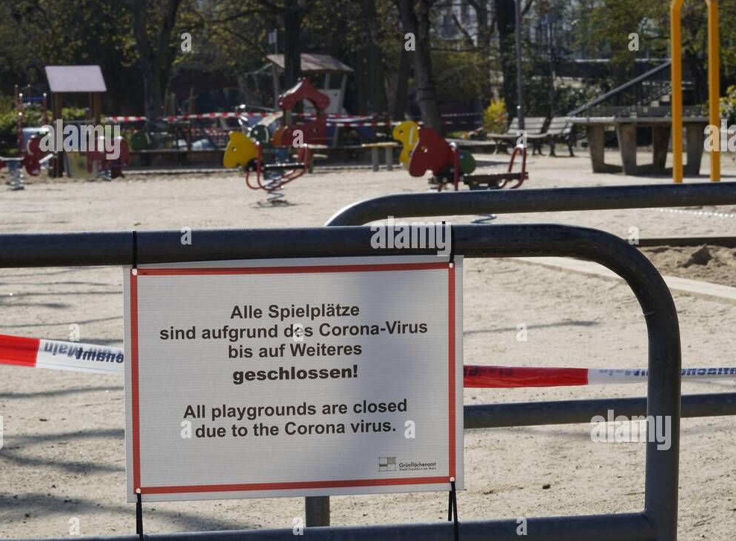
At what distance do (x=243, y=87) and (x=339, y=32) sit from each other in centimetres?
741

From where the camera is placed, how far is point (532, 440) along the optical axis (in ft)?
18.1

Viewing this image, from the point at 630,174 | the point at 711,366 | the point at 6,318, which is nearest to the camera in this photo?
the point at 711,366

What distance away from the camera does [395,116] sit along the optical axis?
49.1 meters

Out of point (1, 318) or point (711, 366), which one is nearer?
point (711, 366)

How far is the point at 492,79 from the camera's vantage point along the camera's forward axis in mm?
55390

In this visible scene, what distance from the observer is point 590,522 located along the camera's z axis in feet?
9.10

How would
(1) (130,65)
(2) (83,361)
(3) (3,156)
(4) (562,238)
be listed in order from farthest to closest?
(1) (130,65), (3) (3,156), (2) (83,361), (4) (562,238)

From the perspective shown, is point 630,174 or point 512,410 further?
point 630,174

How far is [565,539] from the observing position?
2755 mm

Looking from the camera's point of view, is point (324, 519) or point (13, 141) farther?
point (13, 141)

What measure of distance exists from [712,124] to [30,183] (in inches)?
543

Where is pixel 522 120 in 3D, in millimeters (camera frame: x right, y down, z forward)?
(3841, -3740, 32205)

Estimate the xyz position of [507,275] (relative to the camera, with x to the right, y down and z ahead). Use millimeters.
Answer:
(1146, 40, 10640)

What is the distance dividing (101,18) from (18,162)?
94.3 feet

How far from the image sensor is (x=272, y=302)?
2.70 m

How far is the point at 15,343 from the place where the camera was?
4653 millimetres

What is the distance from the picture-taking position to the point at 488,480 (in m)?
4.89

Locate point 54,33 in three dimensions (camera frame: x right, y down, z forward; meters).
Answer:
(-11.96, -9.06, 49.93)

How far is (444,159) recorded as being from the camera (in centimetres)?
1880

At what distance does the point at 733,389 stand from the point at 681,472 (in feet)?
4.28

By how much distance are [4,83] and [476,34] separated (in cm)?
2209

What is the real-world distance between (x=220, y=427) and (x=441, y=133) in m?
33.7
